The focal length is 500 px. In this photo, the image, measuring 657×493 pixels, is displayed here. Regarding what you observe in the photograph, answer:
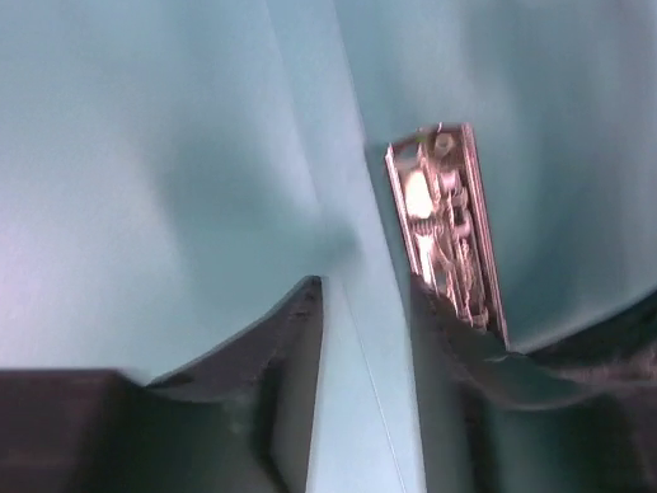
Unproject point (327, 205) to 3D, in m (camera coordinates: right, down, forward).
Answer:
(0.000, -0.014, 0.171)

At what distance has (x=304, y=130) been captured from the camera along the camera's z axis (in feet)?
0.534

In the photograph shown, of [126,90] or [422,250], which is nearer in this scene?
[126,90]

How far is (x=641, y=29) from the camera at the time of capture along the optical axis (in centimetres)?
17.2

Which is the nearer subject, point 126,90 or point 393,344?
point 126,90

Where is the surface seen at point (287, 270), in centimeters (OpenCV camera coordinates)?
(-1.4, 0.8, 17.5)

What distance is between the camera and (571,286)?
196mm

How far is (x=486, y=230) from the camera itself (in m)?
0.179

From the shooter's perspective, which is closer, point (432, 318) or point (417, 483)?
point (432, 318)

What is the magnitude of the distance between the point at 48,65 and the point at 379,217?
0.112 meters

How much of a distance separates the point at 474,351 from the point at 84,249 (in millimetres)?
129

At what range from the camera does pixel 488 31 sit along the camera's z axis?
164mm

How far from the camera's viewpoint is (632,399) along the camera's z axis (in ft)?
0.105

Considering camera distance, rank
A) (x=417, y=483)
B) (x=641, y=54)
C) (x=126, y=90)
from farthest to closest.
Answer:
(x=417, y=483)
(x=641, y=54)
(x=126, y=90)

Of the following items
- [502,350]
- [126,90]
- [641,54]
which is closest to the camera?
[502,350]

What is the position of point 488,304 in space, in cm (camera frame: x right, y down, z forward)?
(6.1, 2.2, 18.8)

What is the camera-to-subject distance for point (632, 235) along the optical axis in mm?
195

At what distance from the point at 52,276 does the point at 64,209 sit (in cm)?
2.2

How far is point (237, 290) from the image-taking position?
174mm

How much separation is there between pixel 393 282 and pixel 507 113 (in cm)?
7.4

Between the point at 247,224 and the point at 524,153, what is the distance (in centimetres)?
10.3

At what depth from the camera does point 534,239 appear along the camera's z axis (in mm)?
188
